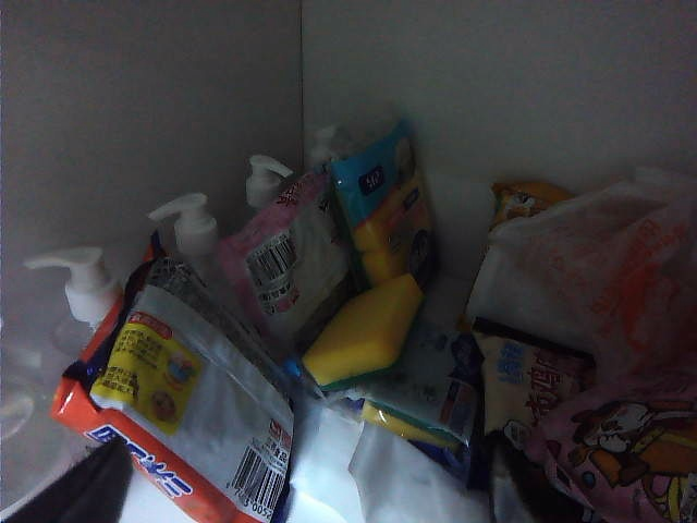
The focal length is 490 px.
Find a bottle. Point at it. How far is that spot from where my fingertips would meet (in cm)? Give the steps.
Where the fingertips would meet: at (308, 452), depth ≈ 9.6 cm
Bottle: at (267, 174), depth ≈ 41.8 cm
Ahead = object depth - fingertip depth = 41.8 - 9.6 = 32.2 cm
Right of the fingertips ≈ -6.5 cm
Down from the fingertips ≈ -10.9 cm
Distance = √(ahead² + right² + down²) = √(32.2² + (-6.5)² + (-10.9)²) = 34.6 cm
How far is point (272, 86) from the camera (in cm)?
47.2
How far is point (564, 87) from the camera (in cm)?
38.8
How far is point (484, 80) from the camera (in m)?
0.42
